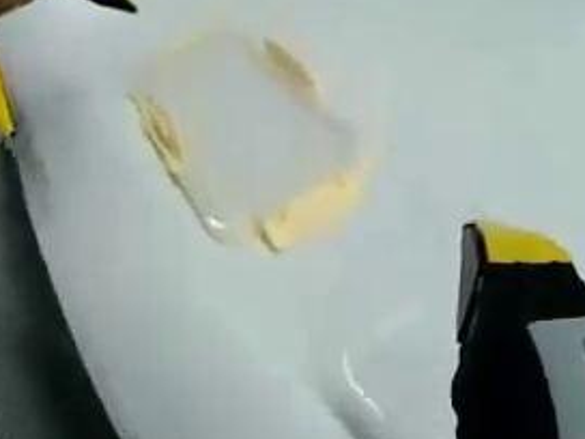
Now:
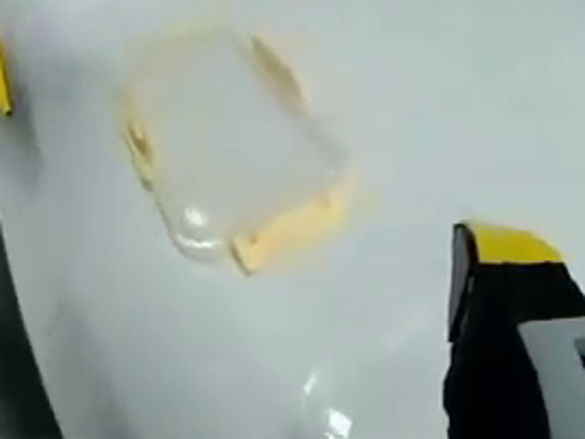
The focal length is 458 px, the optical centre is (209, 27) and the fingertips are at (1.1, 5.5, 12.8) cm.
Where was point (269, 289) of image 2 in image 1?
[296, 264]
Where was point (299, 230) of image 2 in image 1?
[320, 209]
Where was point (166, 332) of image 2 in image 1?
[203, 310]
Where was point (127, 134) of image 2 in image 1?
[153, 132]
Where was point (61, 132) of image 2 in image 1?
[83, 137]
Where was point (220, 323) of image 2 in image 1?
[253, 298]
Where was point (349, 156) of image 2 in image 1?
[361, 141]
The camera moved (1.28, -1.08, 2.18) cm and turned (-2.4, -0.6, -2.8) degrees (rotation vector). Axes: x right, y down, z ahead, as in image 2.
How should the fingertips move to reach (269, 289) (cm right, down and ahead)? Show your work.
Same point in image 1: (296, 264)
Lens distortion: too large to triangulate
Depth by eye ≈ 19.5 cm
Right of the camera ≈ 3.0 cm
Down from the camera ≈ 12.8 cm
From the fingertips = (right, down, depth) - fingertips = (3.0, 12.8, 19.5) - (1.1, 5.5, 12.8) = (1.9, 7.3, 6.7) cm
If I closed now, would that point be between the fingertips? no
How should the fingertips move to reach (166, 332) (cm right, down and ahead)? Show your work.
Same point in image 1: (203, 310)
Lens distortion: too large to triangulate
Depth by eye ≈ 18.3 cm
Right of the camera ≈ -2.0 cm
Down from the camera ≈ 14.6 cm
From the fingertips = (right, down, depth) - fingertips = (-2.0, 14.6, 18.3) - (1.1, 5.5, 12.8) = (-3.1, 9.1, 5.5) cm
If I closed now, would that point be between the fingertips? no
